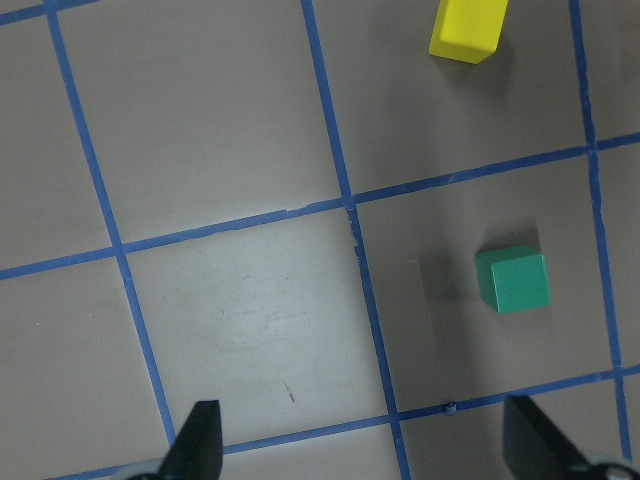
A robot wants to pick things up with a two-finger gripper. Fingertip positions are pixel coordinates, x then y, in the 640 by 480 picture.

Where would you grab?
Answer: [[504, 232], [511, 319]]

